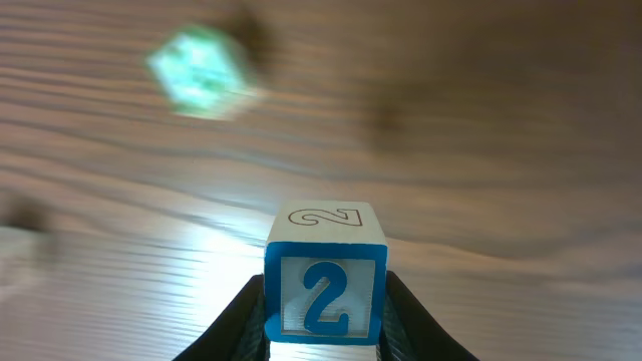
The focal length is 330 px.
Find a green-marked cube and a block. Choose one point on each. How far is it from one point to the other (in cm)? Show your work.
Green-marked cube: pixel (199, 66), depth ≈ 13.6 cm
Block: pixel (326, 247), depth ≈ 8.2 cm
Gap across the image ≈ 8.2 cm
Depth gap = 13.6 - 8.2 = 5.4 cm
Straight-line distance = √(gap across the image² + depth gap²) = √(8.2² + 5.4²) = 9.8 cm
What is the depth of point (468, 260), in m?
0.167
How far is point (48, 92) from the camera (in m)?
0.179
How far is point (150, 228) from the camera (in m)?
0.185
